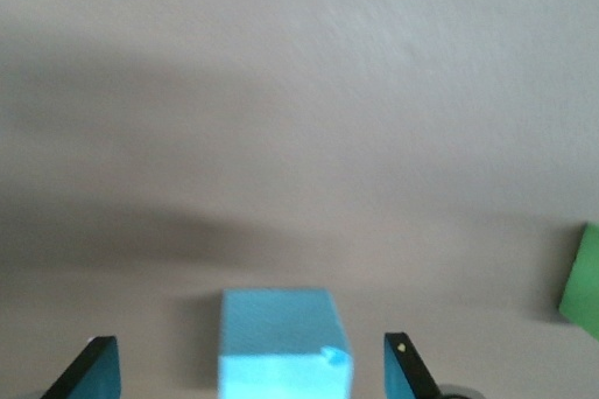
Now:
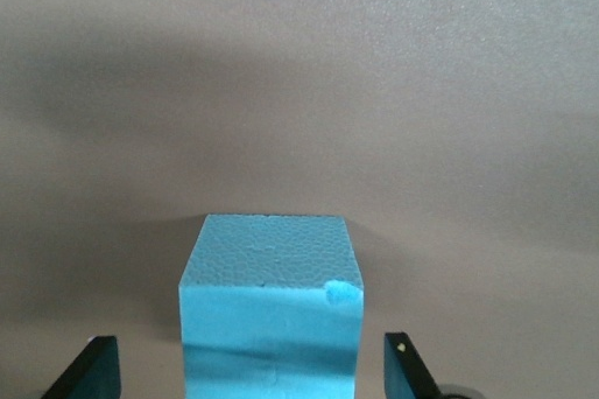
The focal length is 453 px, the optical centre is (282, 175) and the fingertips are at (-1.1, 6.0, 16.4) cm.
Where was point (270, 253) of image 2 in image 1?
[279, 325]
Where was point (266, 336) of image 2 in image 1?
[281, 391]
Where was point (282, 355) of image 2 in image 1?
out of view
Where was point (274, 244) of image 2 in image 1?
[281, 316]
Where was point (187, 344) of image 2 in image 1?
out of view
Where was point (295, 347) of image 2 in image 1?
[301, 398]
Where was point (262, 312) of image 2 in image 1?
[279, 373]
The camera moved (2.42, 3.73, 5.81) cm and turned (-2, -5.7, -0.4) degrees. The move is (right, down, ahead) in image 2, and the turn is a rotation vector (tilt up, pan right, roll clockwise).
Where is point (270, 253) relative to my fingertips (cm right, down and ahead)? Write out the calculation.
In image 1: (279, 325)
Lens distortion: small
Corrected for the turn = (279, 325) rotated by (2, 5.7, 0.4) degrees = (323, 308)
Parallax in y = 308 - 253 = 55 px
Pixels from centre = 308 - 175 = 133 px
Depth = (focal length × move down - pixels from centre × move ahead) / parallax = (453 × 3.73 - 133 × 5.81) / 55 = (1689.69 - 772.73) / 55 = 916.96 / 55 = 16.7 cm
Right of the camera = (x - centre x) × depth / focal length = (270 - 282) × 16.7 / 453 = -0.4 cm
Down from the camera = (y - centre y) × depth / focal length = (253 - 175) × 16.7 / 453 = 2.9 cm
From the fingertips = (right, down, depth) - fingertips = (-0.4, 2.9, 16.7) - (-1.1, 6.0, 16.4) = (0.7, -3.1, 0.3) cm
Between the fingers? no
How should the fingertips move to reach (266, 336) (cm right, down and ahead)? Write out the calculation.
In image 1: (281, 391)
Lens distortion: small
Corrected for the turn = (281, 391) rotated by (2, 5.7, 0.4) degrees = (324, 373)
Parallax in x = 324 - 266 = 58 px
Pixels from centre = 324 - 282 = 42 px
Depth = (focal length × move right - pixels from centre × move ahead) / parallax = (453 × 2.42 - 42 × 5.81) / 58 = (1096.26 - 244.02) / 58 = 852.24 / 58 = 14.7 cm
Right of the camera = (x - centre x) × depth / focal length = (266 - 282) × 14.7 / 453 = -0.5 cm
Down from the camera = (y - centre y) × depth / focal length = (336 - 175) × 14.7 / 453 = 5.2 cm
From the fingertips = (right, down, depth) - fingertips = (-0.5, 5.2, 14.7) - (-1.1, 6.0, 16.4) = (0.6, -0.8, -1.7) cm
Between the fingers? yes
